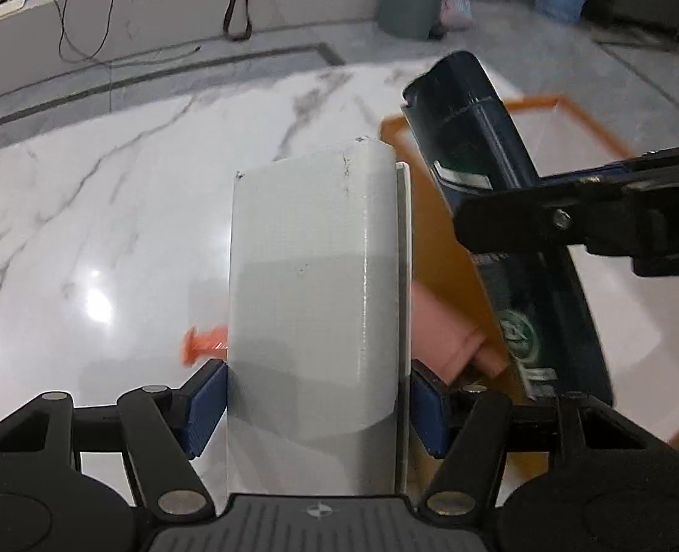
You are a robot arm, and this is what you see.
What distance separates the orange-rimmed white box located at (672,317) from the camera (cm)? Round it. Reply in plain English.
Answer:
The orange-rimmed white box located at (672,317) sits 35 cm from the camera.
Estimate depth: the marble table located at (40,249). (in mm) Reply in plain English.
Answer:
The estimated depth of the marble table located at (40,249) from the camera is 379 mm.
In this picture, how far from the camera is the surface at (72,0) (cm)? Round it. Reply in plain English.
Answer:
The surface at (72,0) is at a depth of 118 cm.
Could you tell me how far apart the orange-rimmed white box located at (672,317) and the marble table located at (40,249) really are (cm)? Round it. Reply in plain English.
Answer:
Going straight from the orange-rimmed white box located at (672,317) to the marble table located at (40,249) covers 61 cm.
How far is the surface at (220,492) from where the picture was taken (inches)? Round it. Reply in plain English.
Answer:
The surface at (220,492) appears at a camera distance of 11 in.
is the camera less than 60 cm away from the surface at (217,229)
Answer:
Yes
